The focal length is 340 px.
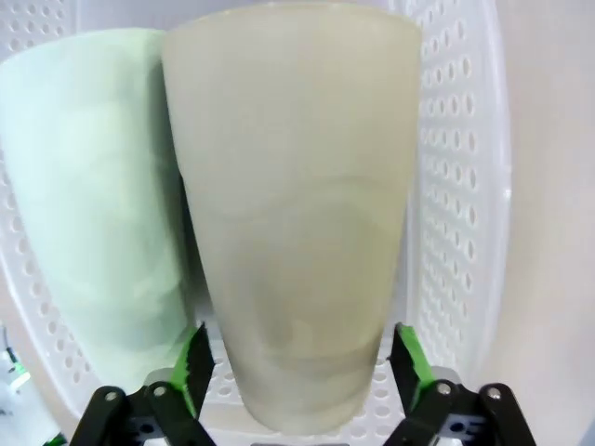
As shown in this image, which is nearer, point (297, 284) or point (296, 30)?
point (296, 30)

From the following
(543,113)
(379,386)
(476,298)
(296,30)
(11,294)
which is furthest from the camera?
(11,294)

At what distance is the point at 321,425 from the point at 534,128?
0.594 ft

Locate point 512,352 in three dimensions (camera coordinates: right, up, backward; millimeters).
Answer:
(138, -78, -180)

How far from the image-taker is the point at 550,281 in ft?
0.535

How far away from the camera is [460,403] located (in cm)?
8.9

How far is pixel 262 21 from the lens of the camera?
0.065 meters

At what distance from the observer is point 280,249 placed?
0.304 ft

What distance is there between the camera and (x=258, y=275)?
98mm

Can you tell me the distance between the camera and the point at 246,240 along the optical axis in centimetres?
9.4

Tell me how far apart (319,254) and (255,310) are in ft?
0.098

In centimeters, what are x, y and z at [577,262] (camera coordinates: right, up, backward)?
(16.9, -1.8, -15.7)

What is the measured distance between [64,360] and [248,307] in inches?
10.32

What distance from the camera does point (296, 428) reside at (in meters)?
0.138

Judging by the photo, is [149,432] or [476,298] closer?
[149,432]

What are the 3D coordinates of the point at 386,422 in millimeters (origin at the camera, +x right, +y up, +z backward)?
(60, -135, -209)

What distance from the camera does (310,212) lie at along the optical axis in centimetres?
8.8

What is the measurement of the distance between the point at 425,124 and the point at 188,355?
0.145m

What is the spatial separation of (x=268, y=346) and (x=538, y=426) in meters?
0.260

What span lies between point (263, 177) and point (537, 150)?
14.9cm

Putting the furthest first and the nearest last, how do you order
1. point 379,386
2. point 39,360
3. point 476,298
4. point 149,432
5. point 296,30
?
point 39,360 > point 379,386 > point 476,298 > point 149,432 > point 296,30

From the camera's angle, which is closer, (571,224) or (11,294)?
(571,224)

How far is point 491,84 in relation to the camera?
0.452ft
